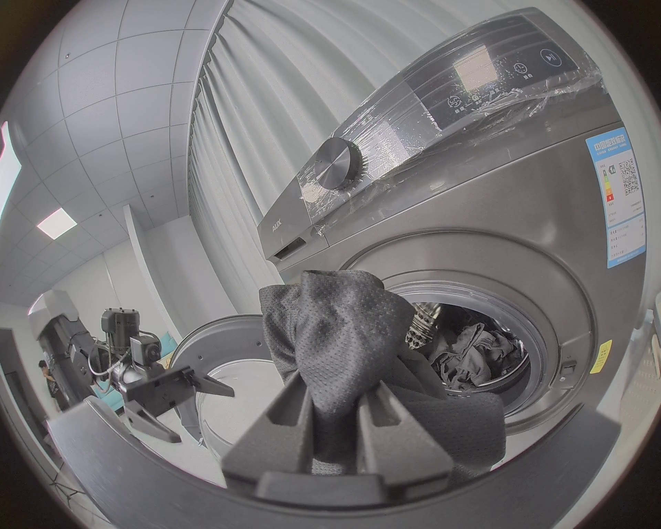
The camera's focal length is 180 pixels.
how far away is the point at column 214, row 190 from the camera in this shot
Close to 1636 millimeters.
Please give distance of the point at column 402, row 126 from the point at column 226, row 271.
That's roughly 3106 millimeters.
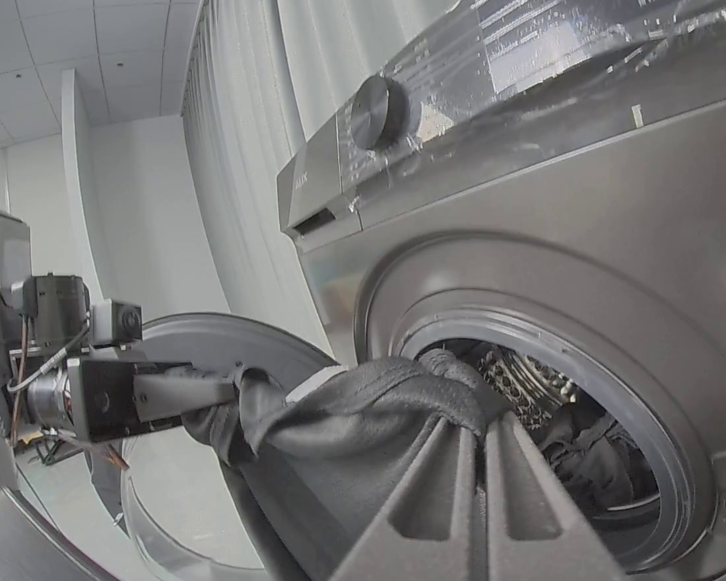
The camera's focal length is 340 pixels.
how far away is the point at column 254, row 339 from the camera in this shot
Close to 428 millimeters.
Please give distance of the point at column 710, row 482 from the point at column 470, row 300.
That's roughly 224 millimeters.
